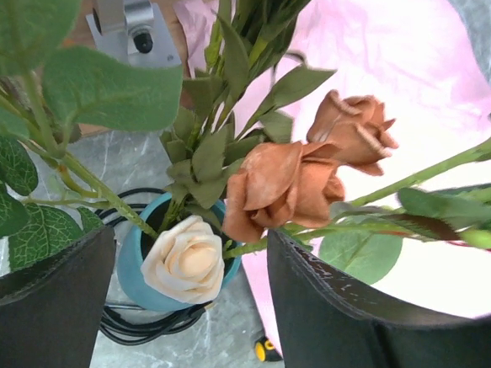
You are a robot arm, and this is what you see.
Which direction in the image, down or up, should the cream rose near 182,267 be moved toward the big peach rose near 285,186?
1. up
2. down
1

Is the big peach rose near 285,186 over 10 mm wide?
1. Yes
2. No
1

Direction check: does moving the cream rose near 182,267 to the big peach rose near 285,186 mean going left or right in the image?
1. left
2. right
2

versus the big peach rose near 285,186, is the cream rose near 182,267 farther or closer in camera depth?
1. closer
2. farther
2

